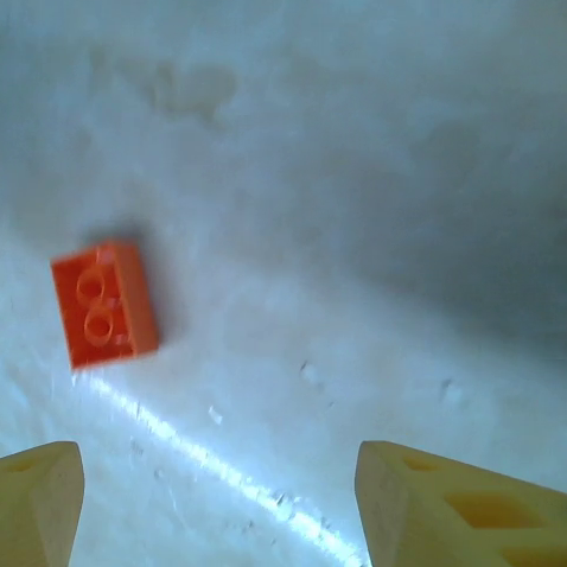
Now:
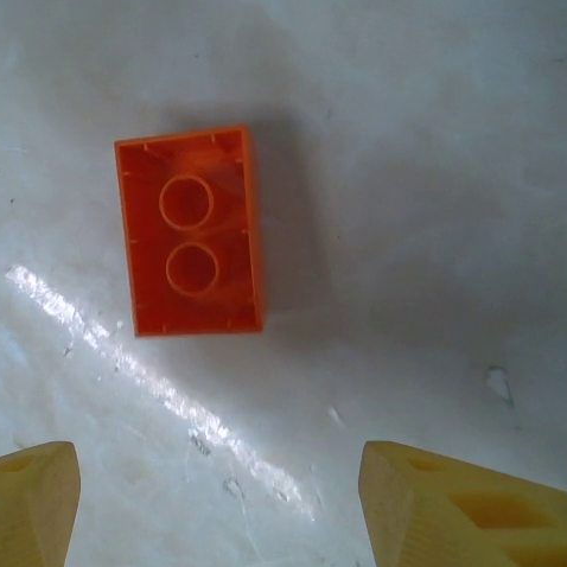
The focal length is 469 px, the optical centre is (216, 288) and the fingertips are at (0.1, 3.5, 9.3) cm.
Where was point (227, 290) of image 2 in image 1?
[117, 336]
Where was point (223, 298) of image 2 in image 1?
[116, 341]
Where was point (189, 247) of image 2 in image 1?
[95, 315]
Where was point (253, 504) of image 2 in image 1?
[175, 486]
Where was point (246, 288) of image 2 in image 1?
[127, 334]
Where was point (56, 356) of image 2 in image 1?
[45, 398]
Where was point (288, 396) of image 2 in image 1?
[183, 403]
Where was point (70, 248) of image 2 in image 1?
[46, 327]
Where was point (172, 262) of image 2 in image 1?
[88, 324]
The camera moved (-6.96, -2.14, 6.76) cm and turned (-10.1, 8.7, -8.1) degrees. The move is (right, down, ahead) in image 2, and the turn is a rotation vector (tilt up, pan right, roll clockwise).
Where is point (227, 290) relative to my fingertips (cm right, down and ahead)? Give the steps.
In image 1: (117, 336)
Lens distortion: small
Corrected for the turn = (117, 336) rotated by (10.1, -8.7, 8.1) degrees = (39, 233)
Disparity in x = 39 - 227 = -188 px
Pixels from centre = 39 - 216 = -177 px
Depth = (focal length * move right - pixels from centre * move ahead) / disparity = (469 * (-6.96) - (-177) * 6.76) / (-188) = (-3264.24 - (-1196.52)) / (-188) = -2067.72 / (-188) = 11.0 cm
Right of the camera = (x - centre x) * depth / focal length = (227 - 216) * 11.0 / 469 = 0.3 cm
Down from the camera = (y - centre y) * depth / focal length = (290 - 288) * 11.0 / 469 = 0.0 cm
Offset = (right, down, depth) - fingertips = (0.3, 0.0, 11.0) - (0.1, 3.5, 9.3) = (0.2, -3.5, 1.7) cm
Between the fingers? no
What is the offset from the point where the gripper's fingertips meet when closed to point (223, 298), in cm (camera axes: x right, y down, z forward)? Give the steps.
In image 1: (116, 341)
Lens distortion: small
Corrected for the turn = (116, 341) rotated by (10.1, -8.7, 8.1) degrees = (38, 238)
Disparity in x = 38 - 223 = -185 px
Pixels from centre = 38 - 216 = -178 px
Depth = (focal length * move right - pixels from centre * move ahead) / disparity = (469 * (-6.96) - (-178) * 6.76) / (-185) = (-3264.24 - (-1203.28)) / (-185) = -2060.96 / (-185) = 11.1 cm
Right of the camera = (x - centre x) * depth / focal length = (223 - 216) * 11.1 / 469 = 0.2 cm
Down from the camera = (y - centre y) * depth / focal length = (298 - 288) * 11.1 / 469 = 0.2 cm
Offset = (right, down, depth) - fingertips = (0.2, 0.2, 11.1) - (0.1, 3.5, 9.3) = (0.1, -3.3, 1.8) cm
Between the fingers? no
